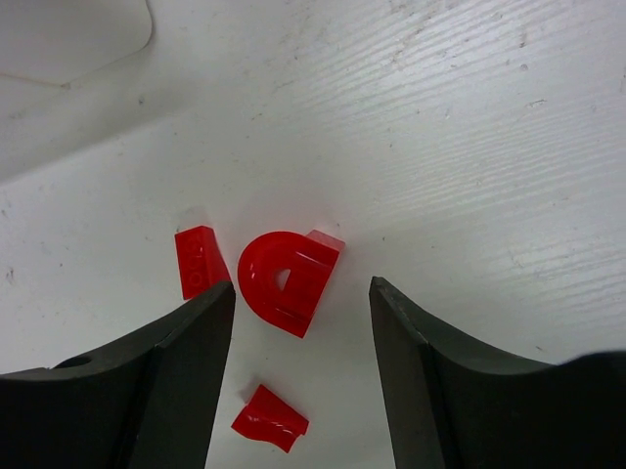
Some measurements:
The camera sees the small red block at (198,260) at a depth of 18 cm.
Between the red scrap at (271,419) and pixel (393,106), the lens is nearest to pixel (393,106).
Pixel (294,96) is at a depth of 17 cm.
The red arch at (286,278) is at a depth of 18 cm.
